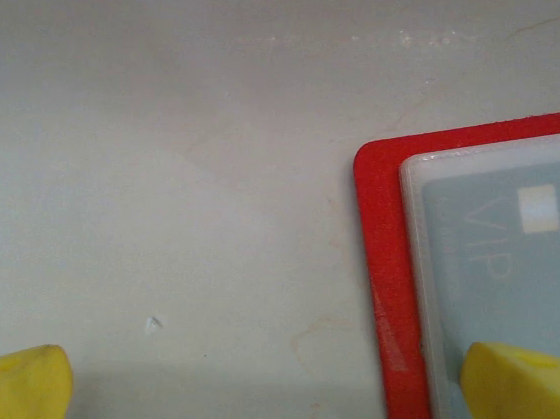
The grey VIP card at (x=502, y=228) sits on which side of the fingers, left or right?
right
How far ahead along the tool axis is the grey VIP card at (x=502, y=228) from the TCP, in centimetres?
2.4 cm
